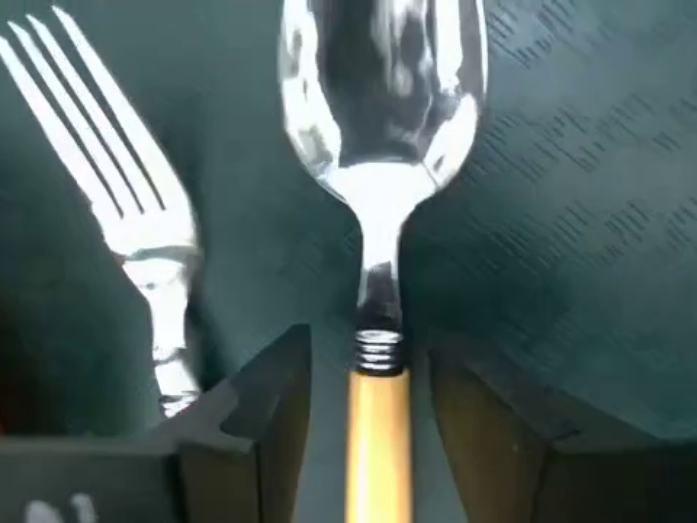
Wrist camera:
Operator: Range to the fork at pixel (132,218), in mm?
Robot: It's about 122 mm away.
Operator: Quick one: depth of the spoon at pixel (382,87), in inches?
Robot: It's roughly 3.8 in from the lens.
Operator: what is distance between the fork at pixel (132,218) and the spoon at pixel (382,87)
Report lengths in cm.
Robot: Around 7.3 cm, point to point.
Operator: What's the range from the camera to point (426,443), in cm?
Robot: Roughly 12.1 cm.
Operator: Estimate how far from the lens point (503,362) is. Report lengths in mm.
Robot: 85 mm.
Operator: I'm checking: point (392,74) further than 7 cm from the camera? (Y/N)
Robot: Y
